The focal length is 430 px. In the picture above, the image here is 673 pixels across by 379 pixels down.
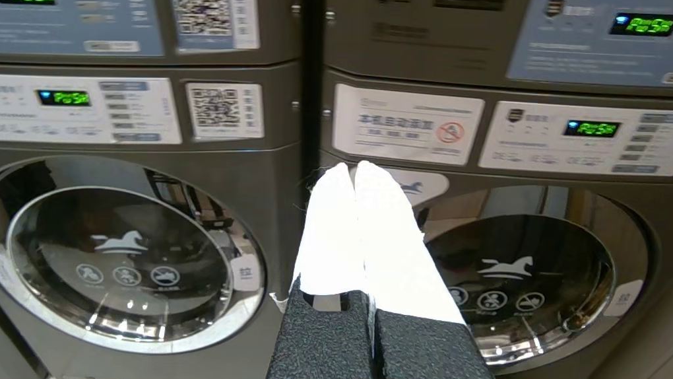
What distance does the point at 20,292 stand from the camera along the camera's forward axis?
83.1 centimetres

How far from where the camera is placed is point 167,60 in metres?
0.544

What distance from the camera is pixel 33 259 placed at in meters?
0.787

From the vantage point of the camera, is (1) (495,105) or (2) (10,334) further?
(2) (10,334)

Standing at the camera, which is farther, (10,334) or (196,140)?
(10,334)

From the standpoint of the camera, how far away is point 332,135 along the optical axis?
624mm

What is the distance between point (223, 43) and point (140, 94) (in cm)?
13.6

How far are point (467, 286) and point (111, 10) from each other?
0.712 metres

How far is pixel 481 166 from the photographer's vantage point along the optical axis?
0.618 m

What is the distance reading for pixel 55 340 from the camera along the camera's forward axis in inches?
37.16

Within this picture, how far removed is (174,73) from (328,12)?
215 millimetres

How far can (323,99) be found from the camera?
604 millimetres

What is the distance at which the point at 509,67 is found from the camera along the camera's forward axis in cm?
52.5

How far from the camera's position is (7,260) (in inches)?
30.54

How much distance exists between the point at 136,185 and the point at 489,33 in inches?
21.85

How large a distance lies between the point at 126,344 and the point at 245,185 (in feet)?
1.741

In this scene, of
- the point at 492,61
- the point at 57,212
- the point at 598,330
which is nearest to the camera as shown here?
the point at 492,61

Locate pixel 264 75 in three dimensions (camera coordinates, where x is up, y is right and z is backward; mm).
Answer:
(152, -97, -573)

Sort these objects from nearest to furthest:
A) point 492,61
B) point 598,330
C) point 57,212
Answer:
1. point 492,61
2. point 57,212
3. point 598,330

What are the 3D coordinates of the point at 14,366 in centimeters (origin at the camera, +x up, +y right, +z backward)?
(-46.3, -84.1, -107.8)

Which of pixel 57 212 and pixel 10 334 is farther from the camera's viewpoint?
pixel 10 334

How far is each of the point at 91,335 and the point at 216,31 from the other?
0.740m

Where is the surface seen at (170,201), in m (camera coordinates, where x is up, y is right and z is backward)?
(-0.020, -0.275, -0.703)
